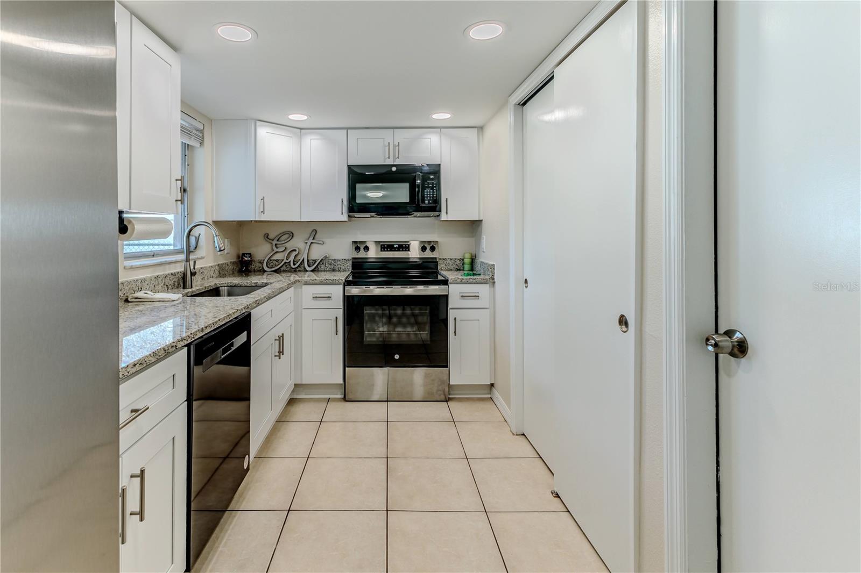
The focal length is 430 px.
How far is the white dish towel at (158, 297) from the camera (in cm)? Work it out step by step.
Edges: (128, 296), (182, 296)
Physical size ≈ 27.8 cm
Size in pixels = 182 - 128 = 54 px
Distance from the camera = focal length · physical size / size in pixels = 430 · 27.8 / 54 = 221.4 cm
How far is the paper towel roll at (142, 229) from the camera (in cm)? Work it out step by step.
Edges: (119, 228), (173, 226)
Physical size ≈ 19.9 cm
Size in pixels = √((173 - 119)² + (228 - 226)²) = 54 px
Distance from the camera = focal length · physical size / size in pixels = 430 · 19.9 / 54 = 158.5 cm
